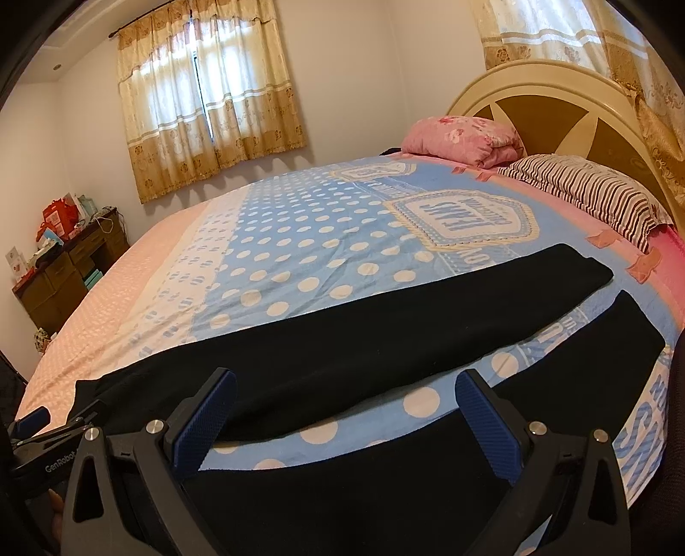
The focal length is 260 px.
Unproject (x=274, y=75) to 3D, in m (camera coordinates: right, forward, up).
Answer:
(-0.570, 1.521, 1.766)

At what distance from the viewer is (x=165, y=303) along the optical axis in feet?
1.370

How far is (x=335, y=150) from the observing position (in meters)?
2.038

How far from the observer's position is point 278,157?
6.474 feet

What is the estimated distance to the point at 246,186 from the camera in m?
1.282

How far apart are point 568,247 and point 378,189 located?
0.549 meters

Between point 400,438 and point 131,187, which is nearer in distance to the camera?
point 400,438

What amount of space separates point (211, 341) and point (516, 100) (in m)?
1.528

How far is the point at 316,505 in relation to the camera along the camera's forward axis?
140 millimetres

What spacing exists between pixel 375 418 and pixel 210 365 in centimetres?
20.3

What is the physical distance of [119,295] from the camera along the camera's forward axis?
0.498 meters

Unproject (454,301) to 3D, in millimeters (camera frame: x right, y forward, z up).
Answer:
(133, 302, -8)

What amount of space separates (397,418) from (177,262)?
0.632 m

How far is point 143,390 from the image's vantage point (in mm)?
249

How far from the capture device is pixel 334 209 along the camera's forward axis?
64.2 centimetres

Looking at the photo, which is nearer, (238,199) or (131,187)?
(238,199)

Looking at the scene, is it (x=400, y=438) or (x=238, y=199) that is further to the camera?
(x=238, y=199)

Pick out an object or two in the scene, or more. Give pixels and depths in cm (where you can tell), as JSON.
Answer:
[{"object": "pink pillow", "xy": [463, 137], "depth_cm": 89.4}, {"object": "striped pillow", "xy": [591, 188]}, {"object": "headboard", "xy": [557, 99]}]
